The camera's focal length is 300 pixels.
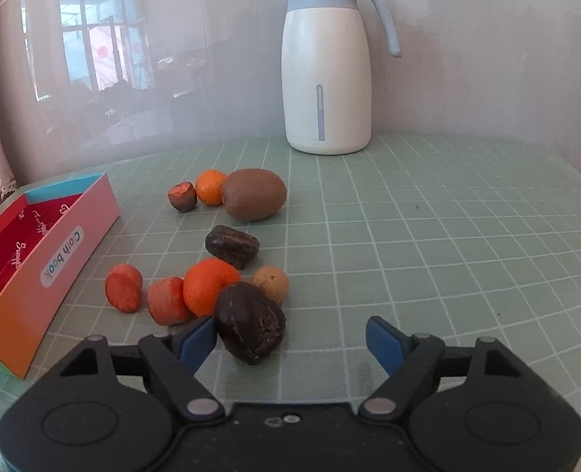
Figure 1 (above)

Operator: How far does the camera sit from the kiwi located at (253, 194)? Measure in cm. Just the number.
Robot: 26.4
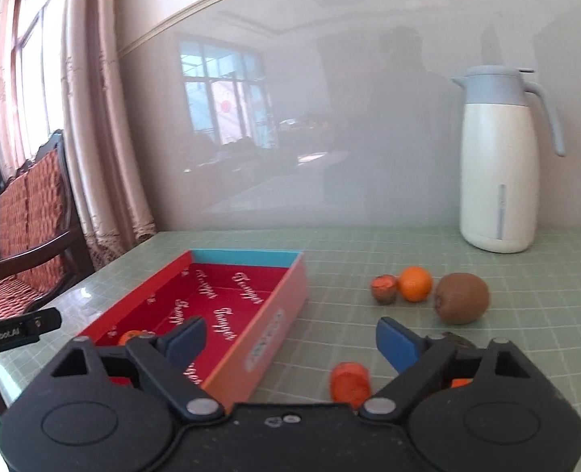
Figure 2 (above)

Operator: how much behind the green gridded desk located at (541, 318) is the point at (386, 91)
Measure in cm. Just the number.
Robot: 23.7
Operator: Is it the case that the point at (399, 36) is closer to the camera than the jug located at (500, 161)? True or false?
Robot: False
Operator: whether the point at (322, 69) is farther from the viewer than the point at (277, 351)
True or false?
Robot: True
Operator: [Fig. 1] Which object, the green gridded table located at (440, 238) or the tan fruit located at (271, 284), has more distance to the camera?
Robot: green gridded table
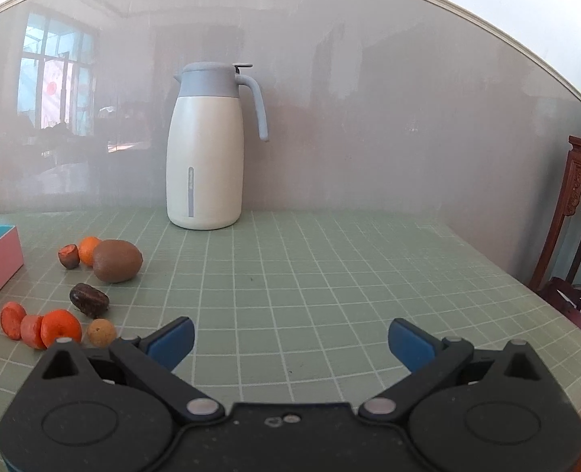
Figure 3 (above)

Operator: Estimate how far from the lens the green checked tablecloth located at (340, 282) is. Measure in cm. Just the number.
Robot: 36.2
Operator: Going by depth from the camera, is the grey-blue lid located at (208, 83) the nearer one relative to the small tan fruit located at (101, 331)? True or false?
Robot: False
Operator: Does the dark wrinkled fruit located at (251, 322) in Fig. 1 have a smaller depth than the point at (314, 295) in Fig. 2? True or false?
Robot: True
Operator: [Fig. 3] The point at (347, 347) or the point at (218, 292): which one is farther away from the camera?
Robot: point at (218, 292)
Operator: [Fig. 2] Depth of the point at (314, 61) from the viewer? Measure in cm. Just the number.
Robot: 48.7
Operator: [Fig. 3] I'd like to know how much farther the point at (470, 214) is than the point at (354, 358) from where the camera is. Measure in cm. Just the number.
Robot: 45.2
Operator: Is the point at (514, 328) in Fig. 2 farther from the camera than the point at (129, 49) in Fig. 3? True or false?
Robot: False
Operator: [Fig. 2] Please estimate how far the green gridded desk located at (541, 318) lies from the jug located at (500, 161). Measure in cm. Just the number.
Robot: 21.1
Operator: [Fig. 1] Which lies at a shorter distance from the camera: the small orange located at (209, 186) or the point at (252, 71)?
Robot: small orange located at (209, 186)
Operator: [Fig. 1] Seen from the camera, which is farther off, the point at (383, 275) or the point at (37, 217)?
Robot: point at (37, 217)
